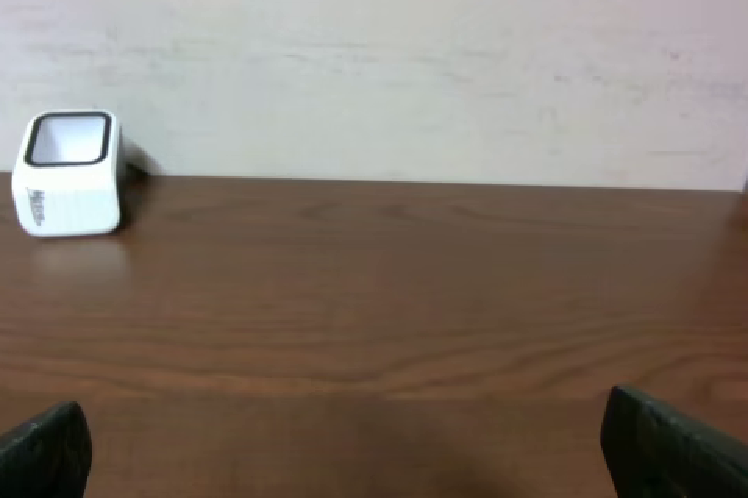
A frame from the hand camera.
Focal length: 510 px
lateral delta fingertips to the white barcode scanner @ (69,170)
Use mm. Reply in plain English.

Relative to the jaws, the side-to-side position of the white barcode scanner @ (69,170) is 242 mm left.

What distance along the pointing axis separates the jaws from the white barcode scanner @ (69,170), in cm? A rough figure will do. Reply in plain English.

Only counting the approach direction, the white barcode scanner @ (69,170) is forward of the fingertip plane by 37 cm.

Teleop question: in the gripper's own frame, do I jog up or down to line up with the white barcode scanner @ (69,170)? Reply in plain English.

To aim directly at the white barcode scanner @ (69,170), the end effector must shift, in its own frame, down.

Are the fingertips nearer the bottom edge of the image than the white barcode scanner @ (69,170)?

Yes.

